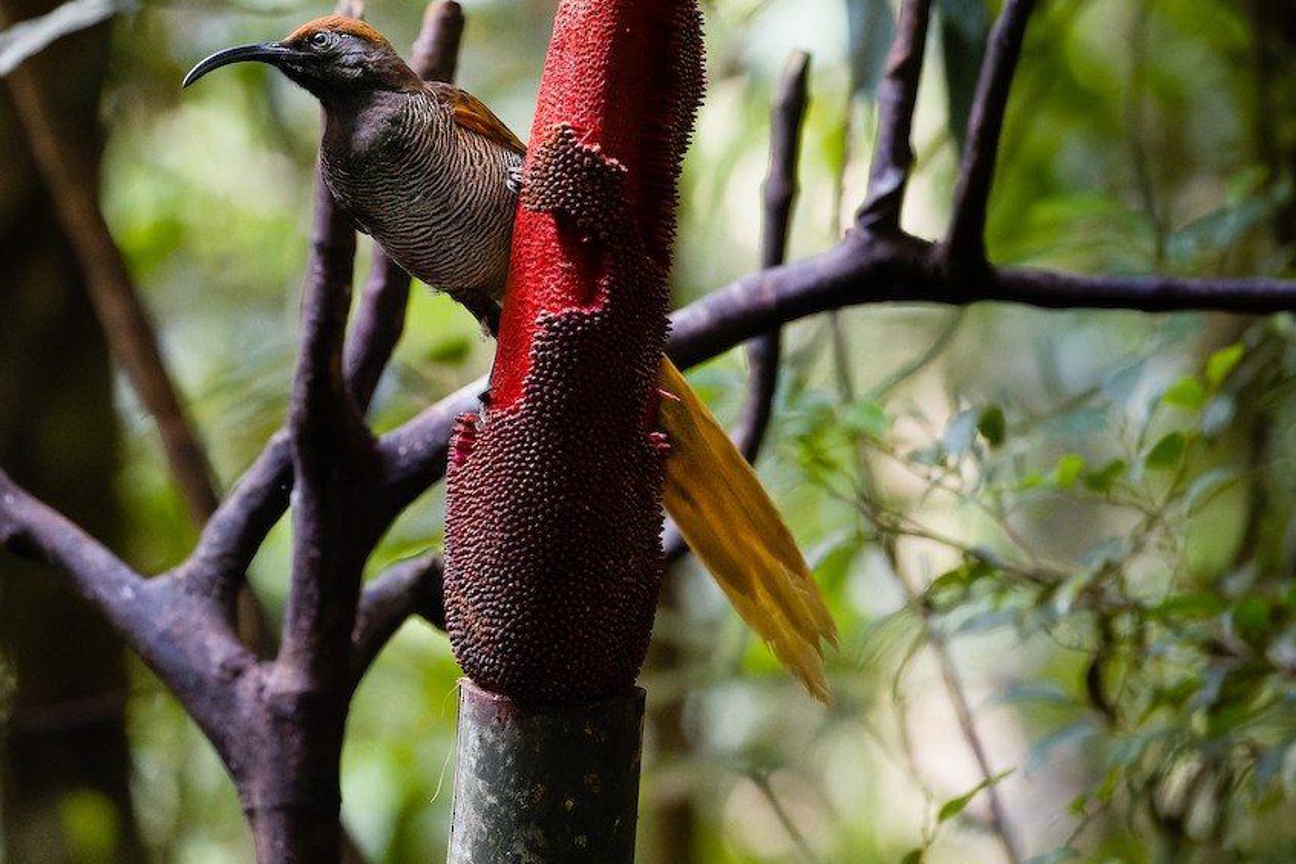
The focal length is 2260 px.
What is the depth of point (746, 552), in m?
1.266
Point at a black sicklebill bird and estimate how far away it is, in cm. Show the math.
Pixel: (464, 248)
Opposite edges: (299, 32), (834, 639)
Apparent size = √((834 − 299)² + (639 − 32)²) = 809 px
Real size ≈ 43.2 cm
Depth = focal length × real size ÷ apparent size = 2260 × 43.2 ÷ 809 = 120.7 cm
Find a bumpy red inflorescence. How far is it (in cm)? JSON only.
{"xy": [590, 293], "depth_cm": 110.0}
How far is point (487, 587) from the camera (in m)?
1.088
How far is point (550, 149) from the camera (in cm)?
109.6
